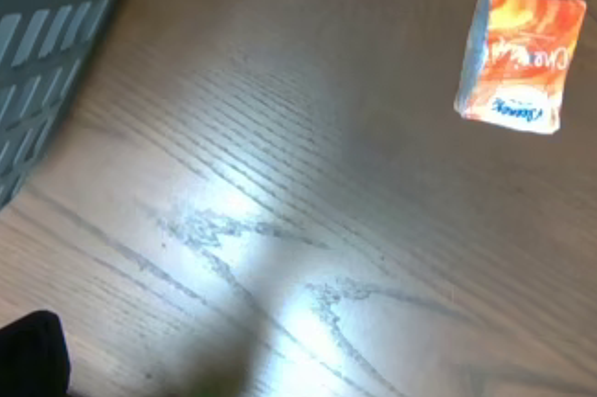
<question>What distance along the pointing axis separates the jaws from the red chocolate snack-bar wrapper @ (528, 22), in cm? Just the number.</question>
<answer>24.1</answer>
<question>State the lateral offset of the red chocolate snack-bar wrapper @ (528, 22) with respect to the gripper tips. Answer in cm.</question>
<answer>9.7 to the right</answer>
